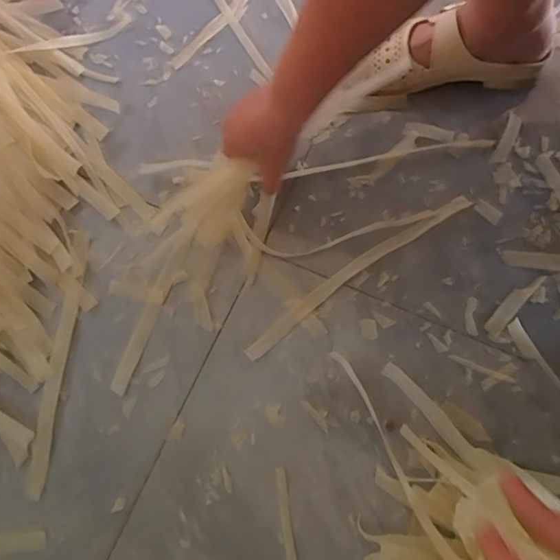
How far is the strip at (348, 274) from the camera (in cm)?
54.0
